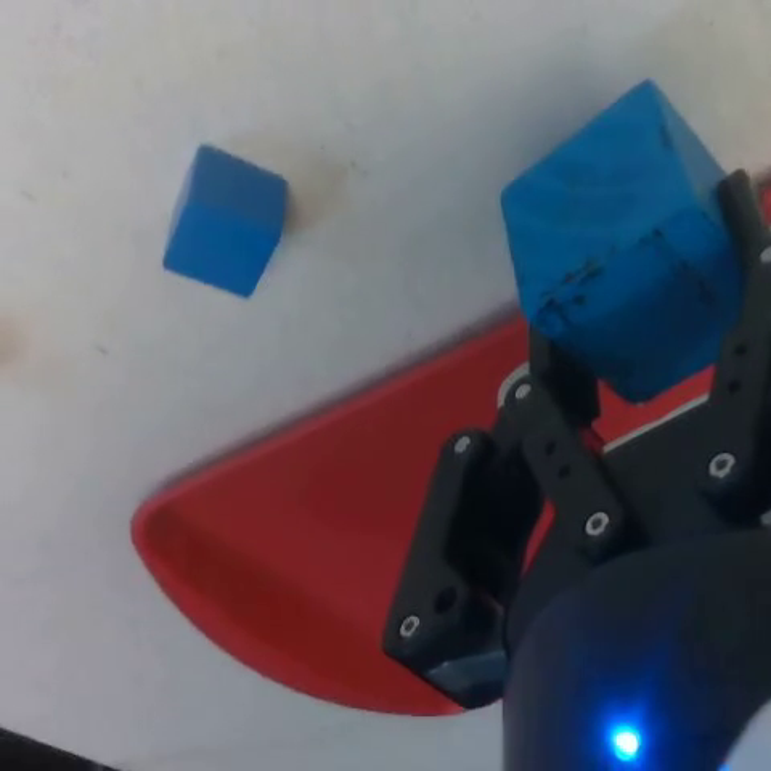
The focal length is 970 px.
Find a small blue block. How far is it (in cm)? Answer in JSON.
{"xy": [230, 212], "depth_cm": 28.8}
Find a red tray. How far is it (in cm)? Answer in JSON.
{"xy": [277, 546], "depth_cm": 45.6}
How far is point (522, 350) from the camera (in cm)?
37.1
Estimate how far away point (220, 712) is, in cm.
58.4
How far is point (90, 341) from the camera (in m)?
0.356
